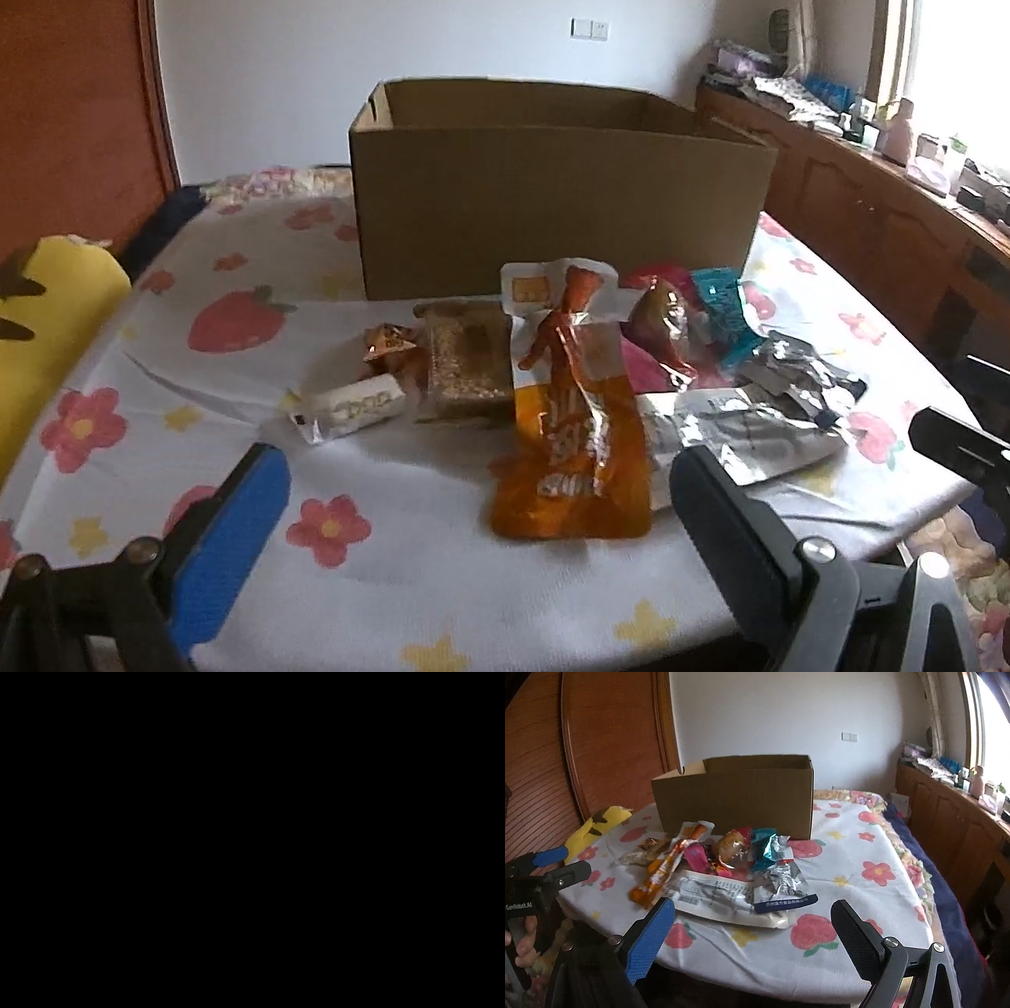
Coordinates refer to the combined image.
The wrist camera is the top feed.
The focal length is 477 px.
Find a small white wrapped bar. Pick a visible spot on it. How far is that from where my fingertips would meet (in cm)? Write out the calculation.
Where the fingertips would meet: at (481, 439), depth ≈ 13.1 cm
Small white wrapped bar: at (355, 408), depth ≈ 23.1 cm
Forward = object depth − fingertip depth = 23.1 − 13.1 = 10.0 cm
Right of the fingertips ≈ -6.4 cm
Down from the fingertips ≈ 1.2 cm
Distance = √(forward² + right² + down²) = √(10.0² + (-6.4)² + 1.2²) = 11.9 cm
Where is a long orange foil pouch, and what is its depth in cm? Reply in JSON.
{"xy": [576, 444], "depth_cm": 20.3}
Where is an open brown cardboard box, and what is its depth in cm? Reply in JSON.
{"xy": [556, 205], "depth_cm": 30.5}
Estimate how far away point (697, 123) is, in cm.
39.2
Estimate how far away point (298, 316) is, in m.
0.315
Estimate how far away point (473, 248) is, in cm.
31.8
